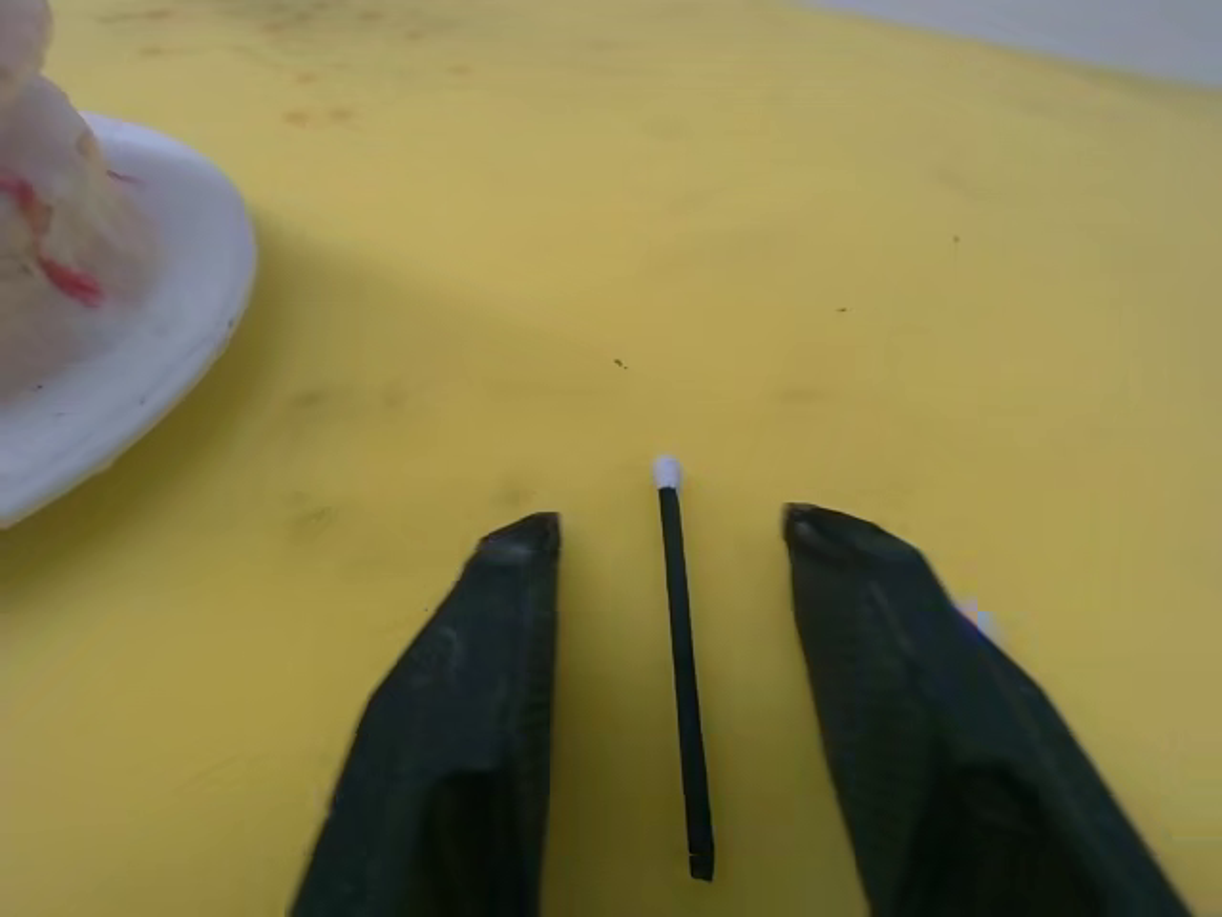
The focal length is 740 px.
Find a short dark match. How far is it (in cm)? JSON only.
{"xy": [682, 707], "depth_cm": 9.0}
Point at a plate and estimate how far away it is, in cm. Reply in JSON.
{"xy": [115, 365], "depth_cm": 10.2}
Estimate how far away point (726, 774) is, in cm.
8.5
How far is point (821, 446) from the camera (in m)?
0.122
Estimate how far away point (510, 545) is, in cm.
8.8
